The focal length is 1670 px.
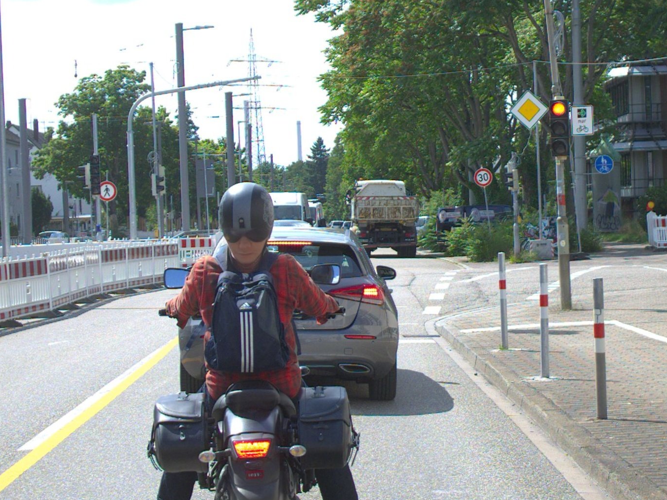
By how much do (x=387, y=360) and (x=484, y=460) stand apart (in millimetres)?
2906

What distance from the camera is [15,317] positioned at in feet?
86.8

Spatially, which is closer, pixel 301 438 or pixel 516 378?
pixel 301 438

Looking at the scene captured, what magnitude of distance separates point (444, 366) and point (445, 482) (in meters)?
7.51

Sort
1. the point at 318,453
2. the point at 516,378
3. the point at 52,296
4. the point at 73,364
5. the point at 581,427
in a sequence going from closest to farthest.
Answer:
the point at 318,453
the point at 581,427
the point at 516,378
the point at 73,364
the point at 52,296

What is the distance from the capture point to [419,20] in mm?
68291

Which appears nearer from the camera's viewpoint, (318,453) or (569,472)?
(318,453)

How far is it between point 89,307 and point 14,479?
21.4 metres

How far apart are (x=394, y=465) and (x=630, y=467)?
1.57 metres

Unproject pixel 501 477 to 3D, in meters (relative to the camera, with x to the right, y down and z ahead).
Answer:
(0.97, 1.31, 9.71)

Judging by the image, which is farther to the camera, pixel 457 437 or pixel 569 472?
pixel 457 437

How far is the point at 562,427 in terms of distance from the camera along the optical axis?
1142 centimetres

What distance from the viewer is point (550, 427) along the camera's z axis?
1200 cm

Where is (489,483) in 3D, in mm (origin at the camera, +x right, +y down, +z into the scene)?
(889, 1322, 9533)

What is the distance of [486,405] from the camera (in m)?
13.6

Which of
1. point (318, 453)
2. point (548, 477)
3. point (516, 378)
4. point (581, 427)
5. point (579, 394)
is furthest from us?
point (516, 378)

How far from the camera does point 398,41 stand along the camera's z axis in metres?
68.9

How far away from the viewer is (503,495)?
9.16 meters

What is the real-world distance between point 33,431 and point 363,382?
117 inches

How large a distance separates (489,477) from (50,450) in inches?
117

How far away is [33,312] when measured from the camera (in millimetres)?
27306

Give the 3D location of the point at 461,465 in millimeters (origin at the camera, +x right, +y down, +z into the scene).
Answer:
(777, 1308, 10195)

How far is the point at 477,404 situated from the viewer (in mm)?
13719
